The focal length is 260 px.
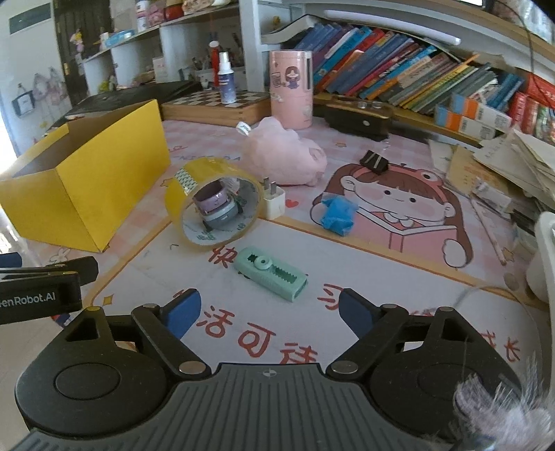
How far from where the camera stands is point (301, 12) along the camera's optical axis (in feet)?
1.96

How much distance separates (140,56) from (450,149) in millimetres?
1309

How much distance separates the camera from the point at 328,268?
0.765 ft

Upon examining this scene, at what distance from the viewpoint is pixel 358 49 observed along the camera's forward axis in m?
0.47

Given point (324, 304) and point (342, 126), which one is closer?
point (324, 304)

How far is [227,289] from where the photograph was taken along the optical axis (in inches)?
8.76

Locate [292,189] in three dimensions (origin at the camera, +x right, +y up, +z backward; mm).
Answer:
(32, 52, -329)

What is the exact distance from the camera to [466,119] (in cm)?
38.4

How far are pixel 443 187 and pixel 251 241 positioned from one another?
0.30 m

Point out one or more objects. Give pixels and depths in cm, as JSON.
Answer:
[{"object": "chessboard box", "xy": [219, 106], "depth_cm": 50.0}, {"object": "mint green cutter", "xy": [271, 274], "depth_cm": 21.3}, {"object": "open yellow cardboard box", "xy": [83, 180], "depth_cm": 22.2}, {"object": "yellow tape roll", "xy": [213, 203], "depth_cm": 25.1}, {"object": "spray bottle", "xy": [225, 82], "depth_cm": 47.1}, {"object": "pink canister", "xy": [291, 90], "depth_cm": 42.9}]

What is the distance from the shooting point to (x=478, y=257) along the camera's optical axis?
0.22 metres

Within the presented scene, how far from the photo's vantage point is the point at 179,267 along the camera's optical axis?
9.58 inches

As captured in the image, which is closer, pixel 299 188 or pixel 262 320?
pixel 262 320

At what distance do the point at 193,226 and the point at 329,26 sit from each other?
57.1cm

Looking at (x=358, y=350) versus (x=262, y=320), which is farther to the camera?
(x=262, y=320)

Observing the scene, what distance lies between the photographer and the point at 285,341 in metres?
0.18

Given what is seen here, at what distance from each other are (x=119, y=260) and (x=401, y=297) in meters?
0.29

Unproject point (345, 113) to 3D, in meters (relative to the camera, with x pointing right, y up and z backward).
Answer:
(0.149, 0.224, -0.446)
